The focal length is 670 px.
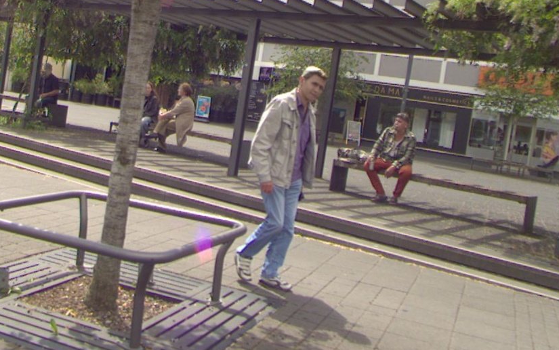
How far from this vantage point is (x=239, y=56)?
14.0m

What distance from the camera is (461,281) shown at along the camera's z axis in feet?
22.1

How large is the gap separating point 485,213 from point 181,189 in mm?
5490

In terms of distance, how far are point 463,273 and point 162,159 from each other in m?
5.62

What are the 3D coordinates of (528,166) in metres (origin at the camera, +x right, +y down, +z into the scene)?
(10.89, -0.46, 32.21)

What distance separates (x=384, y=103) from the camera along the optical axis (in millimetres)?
33405

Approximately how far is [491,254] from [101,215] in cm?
405

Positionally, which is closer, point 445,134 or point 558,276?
point 558,276

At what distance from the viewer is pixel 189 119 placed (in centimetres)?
1215

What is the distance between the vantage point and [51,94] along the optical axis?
14.1m

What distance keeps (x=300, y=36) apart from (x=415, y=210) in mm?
4445

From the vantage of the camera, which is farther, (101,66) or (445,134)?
(445,134)

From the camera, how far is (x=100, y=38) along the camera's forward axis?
46.8 ft

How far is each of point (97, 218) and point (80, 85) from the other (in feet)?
88.8

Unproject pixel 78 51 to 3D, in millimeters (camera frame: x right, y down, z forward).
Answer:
(-5175, -3033, 16524)

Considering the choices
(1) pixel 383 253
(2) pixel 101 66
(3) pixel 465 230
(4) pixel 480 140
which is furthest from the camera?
(4) pixel 480 140

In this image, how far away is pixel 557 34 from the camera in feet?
24.8

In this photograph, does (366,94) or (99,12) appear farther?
(366,94)

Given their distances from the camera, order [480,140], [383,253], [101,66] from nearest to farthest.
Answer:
[383,253], [101,66], [480,140]

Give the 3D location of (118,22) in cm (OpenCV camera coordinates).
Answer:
(-335, -305, 1349)

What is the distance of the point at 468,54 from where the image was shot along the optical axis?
30.7 feet

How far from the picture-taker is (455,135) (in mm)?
32603

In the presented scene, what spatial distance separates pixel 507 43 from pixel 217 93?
26040 mm
